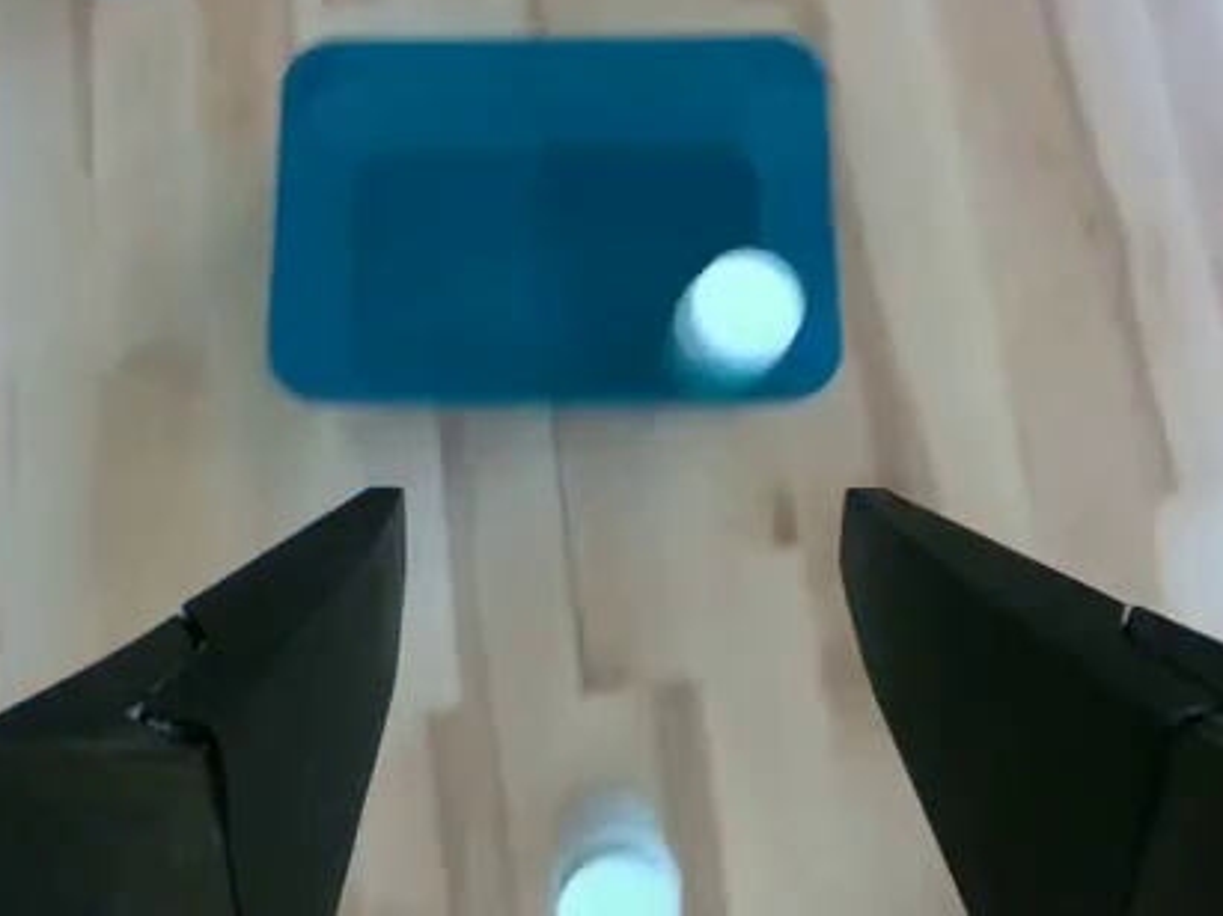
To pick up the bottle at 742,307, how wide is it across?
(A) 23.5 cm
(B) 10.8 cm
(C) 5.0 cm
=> C
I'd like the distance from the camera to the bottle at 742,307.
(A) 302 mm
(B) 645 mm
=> A
